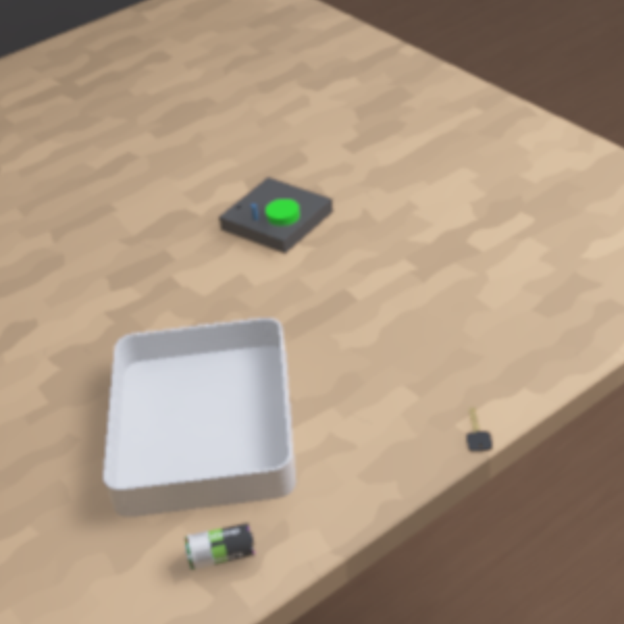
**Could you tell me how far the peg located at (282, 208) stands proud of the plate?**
1.0 cm

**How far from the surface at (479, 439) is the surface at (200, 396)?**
25.2 cm

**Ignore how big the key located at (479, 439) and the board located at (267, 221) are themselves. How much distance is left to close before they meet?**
29.1 cm

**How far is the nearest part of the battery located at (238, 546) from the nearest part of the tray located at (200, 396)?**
3.6 cm

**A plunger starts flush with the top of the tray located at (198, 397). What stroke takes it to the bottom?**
3.3 cm

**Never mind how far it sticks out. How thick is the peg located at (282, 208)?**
3.4 cm

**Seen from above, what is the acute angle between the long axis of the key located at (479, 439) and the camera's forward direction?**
2°

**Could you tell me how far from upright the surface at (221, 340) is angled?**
1°

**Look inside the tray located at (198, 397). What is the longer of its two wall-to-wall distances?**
18.4 cm

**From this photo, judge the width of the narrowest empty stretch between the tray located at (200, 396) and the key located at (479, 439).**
14.4 cm

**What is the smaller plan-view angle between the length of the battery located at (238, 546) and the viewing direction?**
84°

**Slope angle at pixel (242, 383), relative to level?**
0°

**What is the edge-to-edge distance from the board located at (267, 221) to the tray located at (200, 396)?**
13.9 cm

